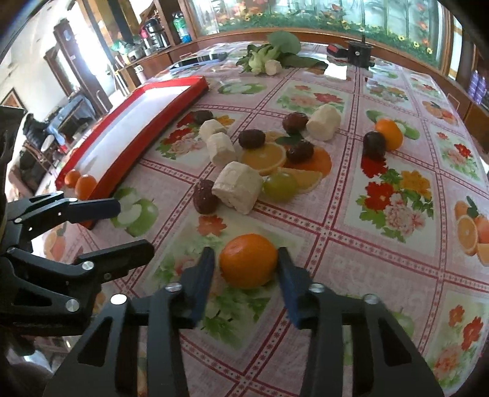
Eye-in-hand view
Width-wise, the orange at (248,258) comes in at 35 millimeters.
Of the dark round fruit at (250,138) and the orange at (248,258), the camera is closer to the orange.
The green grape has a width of 24 millimeters.
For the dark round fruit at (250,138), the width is 27 millimeters.
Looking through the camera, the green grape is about 136 millimeters away.
